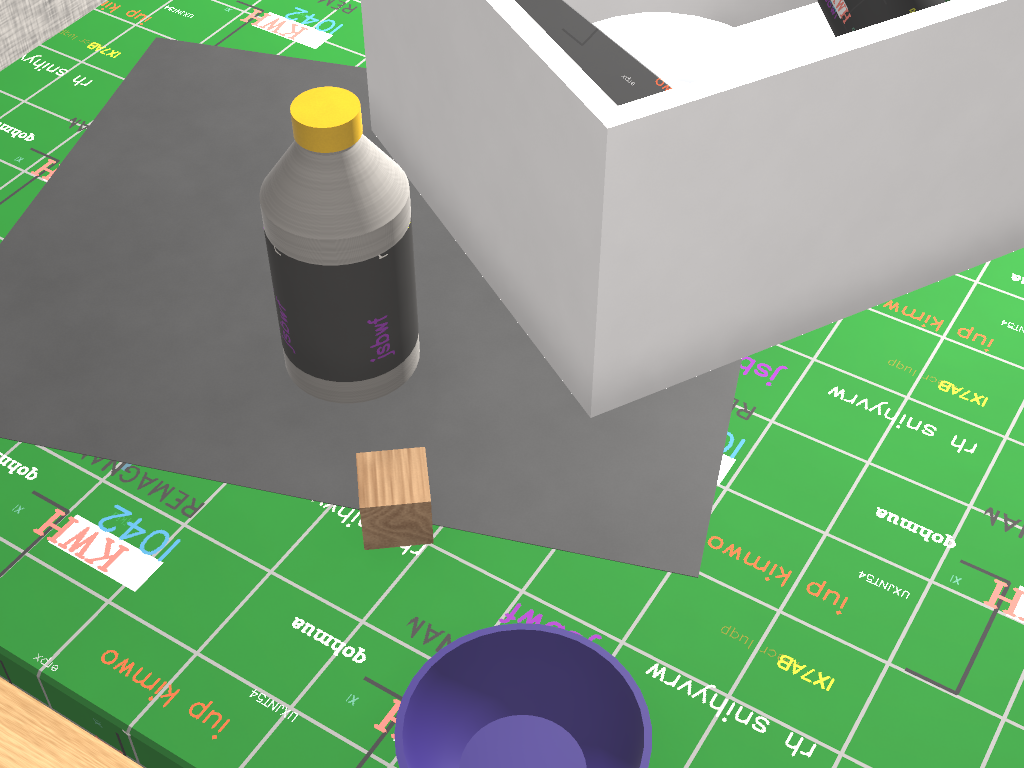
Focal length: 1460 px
Query: Please compute the straight-line distance between the block seen at column 394, row 498 and point column 560, row 217. Reply in plain English.
Result: Best guess: 15 cm.
Query: Calculate the distance from the bottle seen at column 341, row 254 to point column 372, row 307. Reply in plain English.
Result: Close to 4 cm.
Query: Estimate the camera's range to point column 350, row 22. Reply in plain English.
Result: Looks like 94 cm.
Query: For this image, determine the depth of the bottle seen at column 341, row 254. Reply in plain English.
Result: 64 cm, roughly.
Query: What's the range from the camera to the block seen at column 394, row 498? Reply in plain English.
Result: It's 63 cm away.
Query: Estimate depth: point column 673, row 311. Reply in plain English.
Result: Around 68 cm.
Query: How far from the camera would you say point column 560, row 217 is? Reply in plain English.
Result: 65 cm or so.
Query: What's the camera depth reading for point column 435, row 219? Reply in plain English.
Result: 80 cm or so.
